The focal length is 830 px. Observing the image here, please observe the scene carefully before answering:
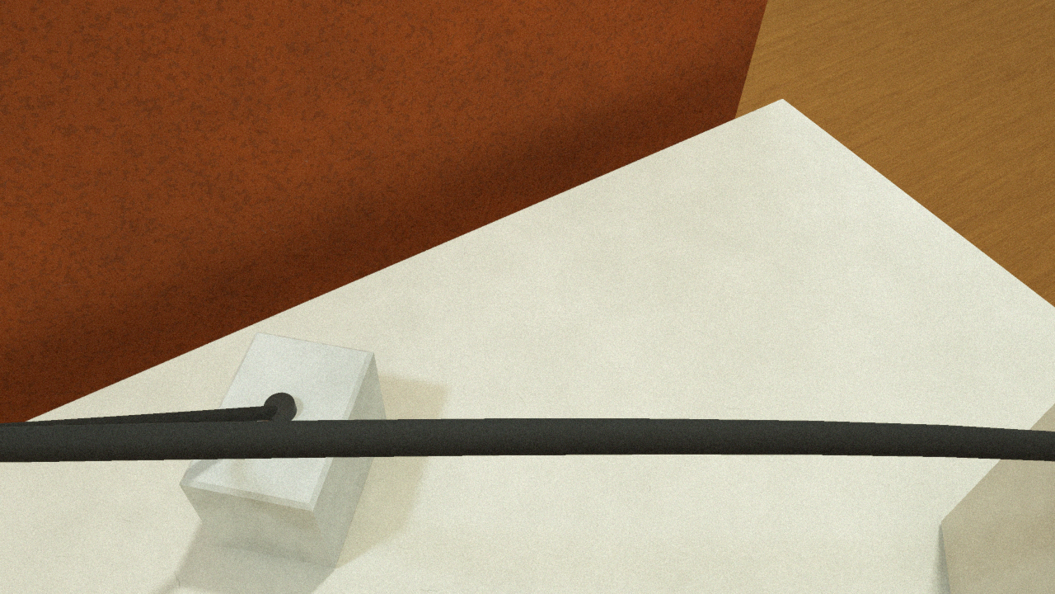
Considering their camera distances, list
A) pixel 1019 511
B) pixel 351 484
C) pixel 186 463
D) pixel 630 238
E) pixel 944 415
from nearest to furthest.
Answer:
pixel 1019 511 → pixel 351 484 → pixel 186 463 → pixel 944 415 → pixel 630 238

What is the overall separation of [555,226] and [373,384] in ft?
0.582

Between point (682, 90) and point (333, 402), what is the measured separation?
37.7cm

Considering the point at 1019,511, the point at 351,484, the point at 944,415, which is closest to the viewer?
the point at 1019,511

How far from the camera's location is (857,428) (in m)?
0.145

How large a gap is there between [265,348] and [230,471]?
6.1 centimetres

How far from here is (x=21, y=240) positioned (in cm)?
40.0

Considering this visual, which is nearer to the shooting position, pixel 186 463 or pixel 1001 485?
pixel 1001 485

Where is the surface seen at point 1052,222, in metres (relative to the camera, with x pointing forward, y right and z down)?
(1.491, 0.940, -0.134)

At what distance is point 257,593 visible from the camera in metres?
0.365

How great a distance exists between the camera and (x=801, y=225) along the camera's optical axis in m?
0.521

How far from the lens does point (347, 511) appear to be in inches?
14.82

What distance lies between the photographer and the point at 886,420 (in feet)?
1.417

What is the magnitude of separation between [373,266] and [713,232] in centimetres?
22.2

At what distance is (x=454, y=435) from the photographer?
0.131 m

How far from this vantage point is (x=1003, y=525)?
1.105 ft

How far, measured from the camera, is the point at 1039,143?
1.630 meters

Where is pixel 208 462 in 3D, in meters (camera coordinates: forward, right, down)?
(0.336, -0.129, 0.067)

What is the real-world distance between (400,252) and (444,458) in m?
0.190

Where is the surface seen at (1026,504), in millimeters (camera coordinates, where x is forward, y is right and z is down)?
(322, 193, 80)

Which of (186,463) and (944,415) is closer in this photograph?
(186,463)

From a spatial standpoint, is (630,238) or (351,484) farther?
(630,238)
